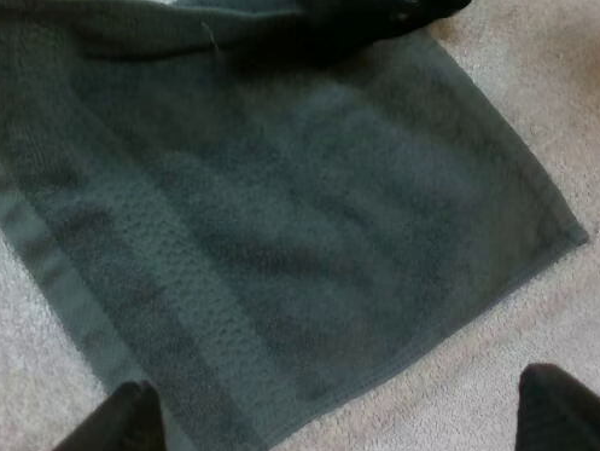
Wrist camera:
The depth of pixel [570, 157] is 43.8 centimeters.
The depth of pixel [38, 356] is 30.2 centimeters.
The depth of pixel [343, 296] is 35.3 centimeters.
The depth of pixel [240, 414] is 31.8 centimeters.
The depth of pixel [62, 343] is 30.6 centimeters.
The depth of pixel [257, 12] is 39.1 centimeters.
